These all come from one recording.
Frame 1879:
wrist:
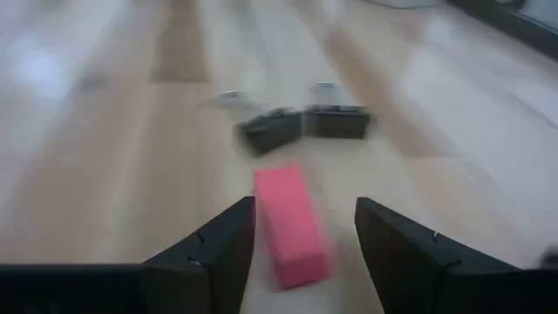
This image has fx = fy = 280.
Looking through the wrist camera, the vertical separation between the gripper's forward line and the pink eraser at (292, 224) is 7 mm down.
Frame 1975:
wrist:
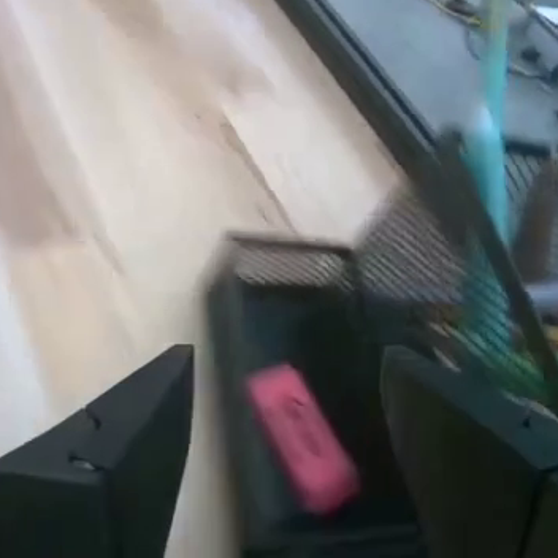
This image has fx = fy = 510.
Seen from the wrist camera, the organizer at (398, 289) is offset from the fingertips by 47 mm right.
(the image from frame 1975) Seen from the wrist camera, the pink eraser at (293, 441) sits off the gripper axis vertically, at 65 mm down.
